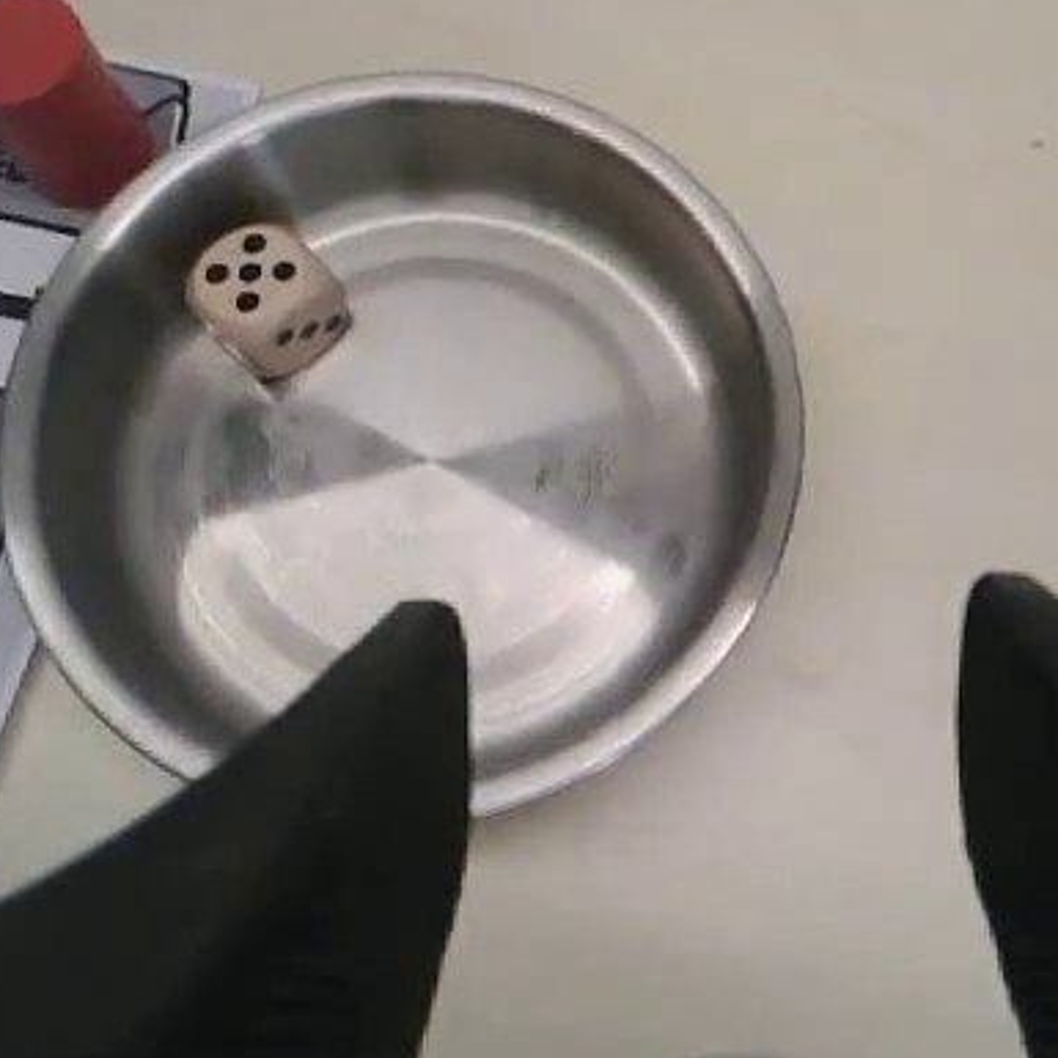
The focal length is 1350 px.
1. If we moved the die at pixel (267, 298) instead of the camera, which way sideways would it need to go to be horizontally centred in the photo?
right
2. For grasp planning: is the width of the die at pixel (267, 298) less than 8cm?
yes
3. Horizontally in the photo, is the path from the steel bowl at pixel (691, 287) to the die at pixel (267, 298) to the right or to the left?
left
